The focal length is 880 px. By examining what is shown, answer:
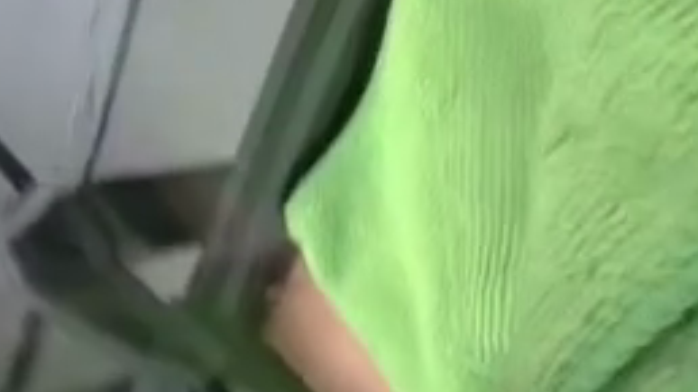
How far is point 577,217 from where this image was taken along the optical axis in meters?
0.094

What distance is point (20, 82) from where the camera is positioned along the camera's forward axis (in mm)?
2024

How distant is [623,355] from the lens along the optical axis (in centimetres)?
8.5

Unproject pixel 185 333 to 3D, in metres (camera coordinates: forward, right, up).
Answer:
(0.285, -0.049, -0.044)

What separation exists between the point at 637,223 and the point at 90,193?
26.2 cm

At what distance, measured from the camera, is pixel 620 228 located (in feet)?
0.292

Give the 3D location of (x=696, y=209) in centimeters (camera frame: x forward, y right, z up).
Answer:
(8.3, 3.4, -0.1)

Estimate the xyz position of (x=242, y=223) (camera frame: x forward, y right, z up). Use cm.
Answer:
(27.4, -3.0, -0.9)

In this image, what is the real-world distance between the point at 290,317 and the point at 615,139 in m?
0.201

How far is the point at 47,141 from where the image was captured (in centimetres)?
199.0

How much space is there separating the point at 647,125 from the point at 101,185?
264 millimetres

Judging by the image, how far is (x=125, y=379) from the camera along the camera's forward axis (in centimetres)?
28.6

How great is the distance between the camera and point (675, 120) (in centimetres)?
8.8

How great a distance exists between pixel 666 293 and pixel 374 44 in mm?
169

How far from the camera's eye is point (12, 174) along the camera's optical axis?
2090 mm

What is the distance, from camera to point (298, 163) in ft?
0.847
